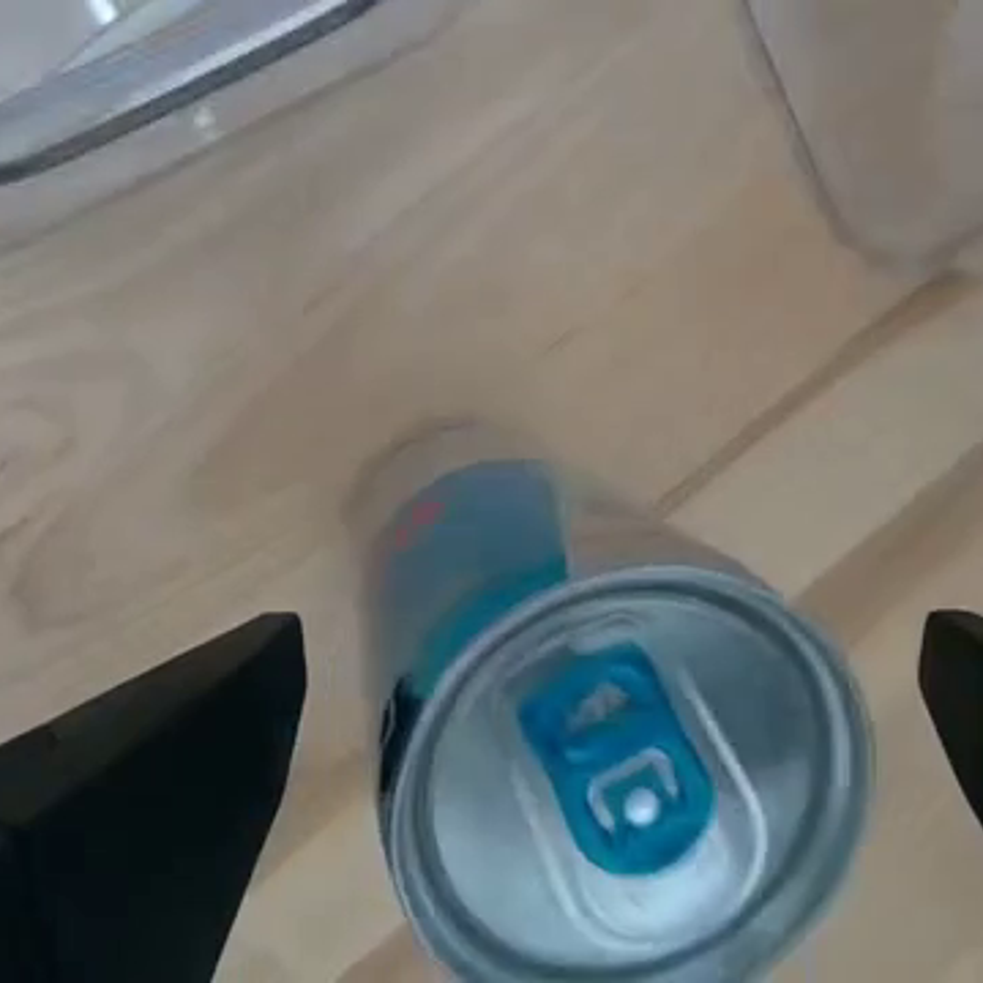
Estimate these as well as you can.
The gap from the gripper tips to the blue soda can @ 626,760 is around 2 centimeters.
